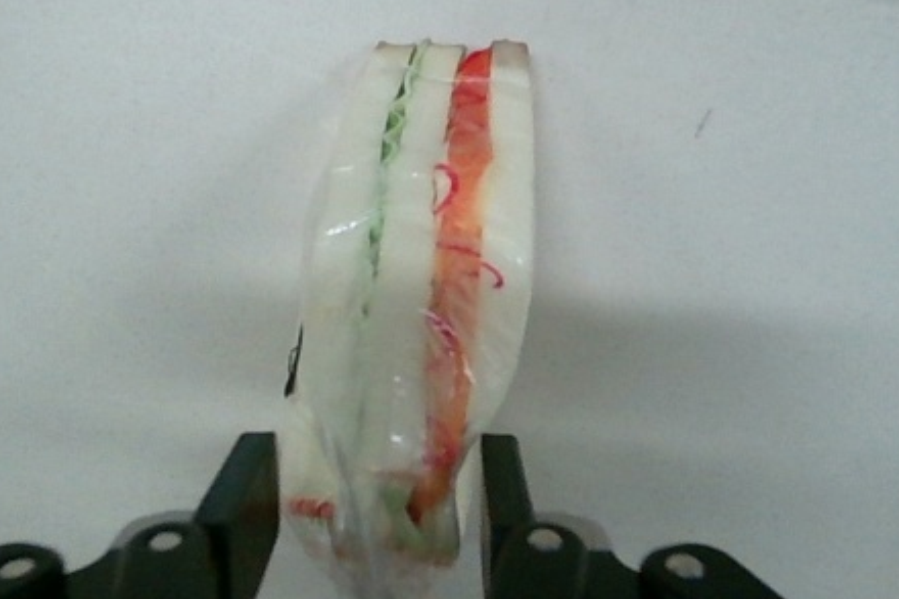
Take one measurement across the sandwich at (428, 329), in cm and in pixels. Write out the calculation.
Actual span ≈ 4.5 cm
Endpoints: (302, 312), (522, 342)
Span in pixels = √((522 − 302)² + (342 − 312)²) = 222 px
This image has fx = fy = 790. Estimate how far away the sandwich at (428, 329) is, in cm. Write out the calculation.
Distance = focal length × actual span ÷ span in pixels = 790 × 4.5 ÷ 222 = 16.0 cm
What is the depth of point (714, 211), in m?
0.246
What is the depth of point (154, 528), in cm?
11.9
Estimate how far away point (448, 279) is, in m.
0.152
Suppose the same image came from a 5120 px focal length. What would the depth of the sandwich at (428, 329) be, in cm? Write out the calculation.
Distance = focal length × actual span ÷ span in pixels = 5120 × 4.5 ÷ 222 = 103.8 cm
